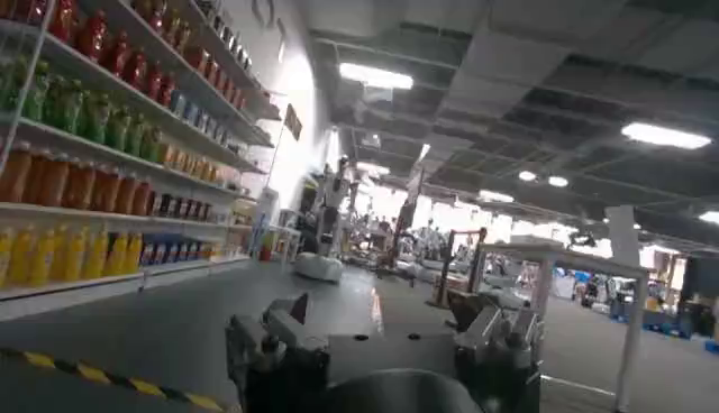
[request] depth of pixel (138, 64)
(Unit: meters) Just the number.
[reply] 1.69
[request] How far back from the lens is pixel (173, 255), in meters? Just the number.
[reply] 2.50
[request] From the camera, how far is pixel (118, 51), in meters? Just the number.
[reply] 1.59
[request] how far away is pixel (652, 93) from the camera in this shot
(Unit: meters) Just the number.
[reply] 4.08
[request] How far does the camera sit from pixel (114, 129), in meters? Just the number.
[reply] 1.68
